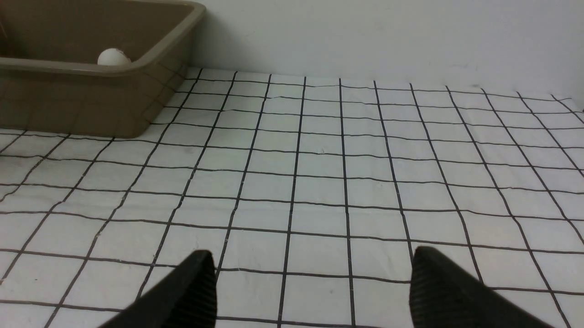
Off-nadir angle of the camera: 55°
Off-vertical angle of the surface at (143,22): 4°
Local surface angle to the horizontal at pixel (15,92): 74°
